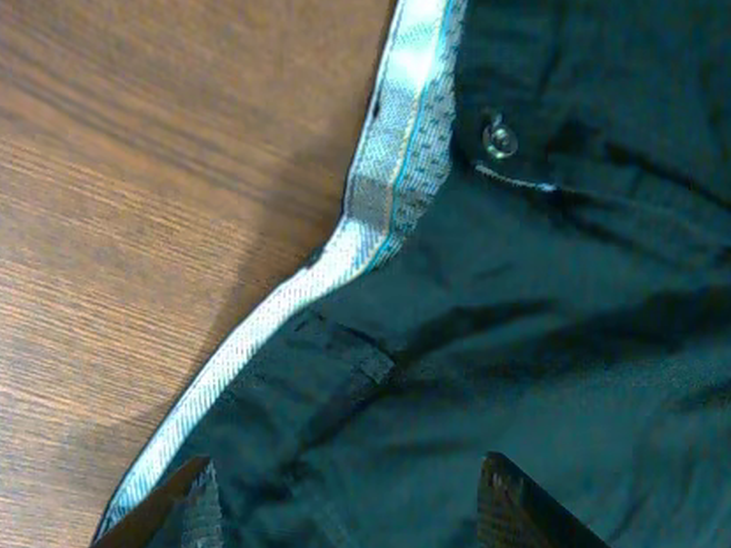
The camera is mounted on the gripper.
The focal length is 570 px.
What's the spatial distance between point (13, 203) and point (83, 381) in millimeters? No need to be exact. Use a full sentence. Answer: The direct distance between point (13, 203) and point (83, 381) works out to 74 mm.
Need depth of point (689, 108) from the camera. Use millimeters. No need to be exact. Tell me briefly. Answer: The z-distance from the camera to point (689, 108) is 271 mm.
Looking at this photo, would you say point (703, 467) is nearer to the camera than point (374, 538)? True or false? Answer: False
Estimate the distance from the camera to point (83, 381). Use millimeters. No need to be exact. Tell me briefly. Answer: The depth of point (83, 381) is 228 mm.
Determine whether point (13, 203) is positioned farther from the camera than point (640, 245). True or false? Answer: False
What's the range from the camera to point (208, 268) in millimeters? No need to be exact. Tell me briefly. Answer: The range from the camera to point (208, 268) is 232 mm.
Estimate the distance that separates point (208, 268) and point (703, 467). Use millimeters. No need to be exact. Use a full sentence. Answer: The real-world distance between point (208, 268) and point (703, 467) is approximately 288 mm.
